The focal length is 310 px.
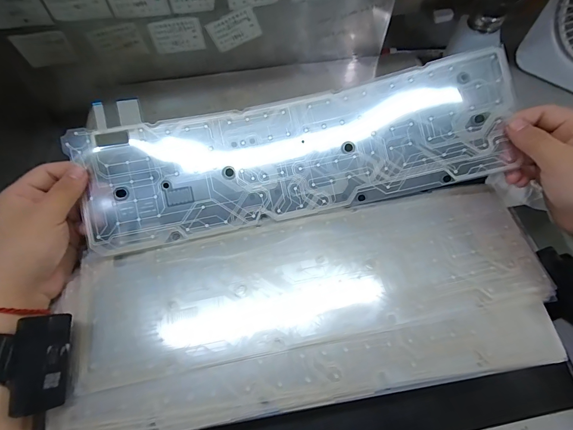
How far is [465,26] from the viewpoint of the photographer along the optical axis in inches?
16.30

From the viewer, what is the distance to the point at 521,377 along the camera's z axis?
0.934 feet

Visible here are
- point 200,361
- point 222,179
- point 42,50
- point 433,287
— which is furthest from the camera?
point 42,50

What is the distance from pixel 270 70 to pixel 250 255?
271 mm

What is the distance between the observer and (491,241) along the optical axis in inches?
11.96

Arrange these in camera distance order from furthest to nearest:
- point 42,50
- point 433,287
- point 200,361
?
point 42,50 > point 433,287 > point 200,361

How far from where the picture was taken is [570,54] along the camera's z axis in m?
0.44

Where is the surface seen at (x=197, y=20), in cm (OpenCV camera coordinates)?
(-10.3, -22.6, 36.9)

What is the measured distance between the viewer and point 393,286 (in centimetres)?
28.9

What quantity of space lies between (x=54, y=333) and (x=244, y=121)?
0.25m

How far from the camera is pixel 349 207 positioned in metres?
0.32

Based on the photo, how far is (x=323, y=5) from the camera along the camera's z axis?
377mm

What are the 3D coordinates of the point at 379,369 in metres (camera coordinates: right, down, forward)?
(0.078, 0.130, 0.257)

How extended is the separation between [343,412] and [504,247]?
21.8cm

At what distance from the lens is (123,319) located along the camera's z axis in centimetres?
27.6

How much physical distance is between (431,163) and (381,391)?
218 mm

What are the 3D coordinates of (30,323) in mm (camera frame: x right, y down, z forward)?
(-199, 85, 240)

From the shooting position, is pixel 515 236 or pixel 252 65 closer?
pixel 515 236

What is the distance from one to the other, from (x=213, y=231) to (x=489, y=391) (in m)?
0.30

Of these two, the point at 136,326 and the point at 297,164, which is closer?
the point at 136,326

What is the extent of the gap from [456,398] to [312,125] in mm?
295

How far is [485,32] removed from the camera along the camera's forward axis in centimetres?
40.4

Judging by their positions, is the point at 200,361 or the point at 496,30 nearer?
the point at 200,361
